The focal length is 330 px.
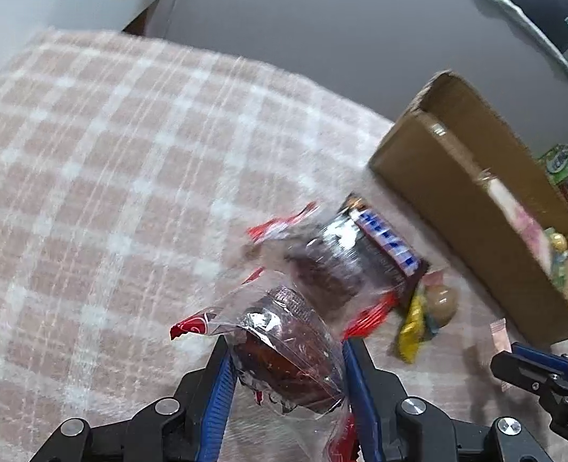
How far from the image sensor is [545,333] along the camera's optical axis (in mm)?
216

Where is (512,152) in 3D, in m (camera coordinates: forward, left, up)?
(0.297, -0.256, 0.095)

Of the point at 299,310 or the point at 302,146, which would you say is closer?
the point at 299,310

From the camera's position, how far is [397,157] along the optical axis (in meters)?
0.226

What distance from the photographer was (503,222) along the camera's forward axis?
7.60 inches

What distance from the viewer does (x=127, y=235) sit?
0.157 meters

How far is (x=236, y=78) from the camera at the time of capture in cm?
24.2

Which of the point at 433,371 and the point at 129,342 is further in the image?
the point at 433,371

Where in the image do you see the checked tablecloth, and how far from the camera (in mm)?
[57, 204], 148 mm

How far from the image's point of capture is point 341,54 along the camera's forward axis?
0.636 metres

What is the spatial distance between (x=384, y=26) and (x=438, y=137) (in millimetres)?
527

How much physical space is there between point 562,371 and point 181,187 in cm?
26.9

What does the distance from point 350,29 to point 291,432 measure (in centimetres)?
69.4

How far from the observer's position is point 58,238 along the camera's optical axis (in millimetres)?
141

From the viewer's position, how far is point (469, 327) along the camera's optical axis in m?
0.214

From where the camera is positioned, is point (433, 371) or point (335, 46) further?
point (335, 46)

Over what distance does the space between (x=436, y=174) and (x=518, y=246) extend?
0.082m

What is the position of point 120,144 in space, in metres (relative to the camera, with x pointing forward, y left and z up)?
(0.180, 0.100, 0.055)
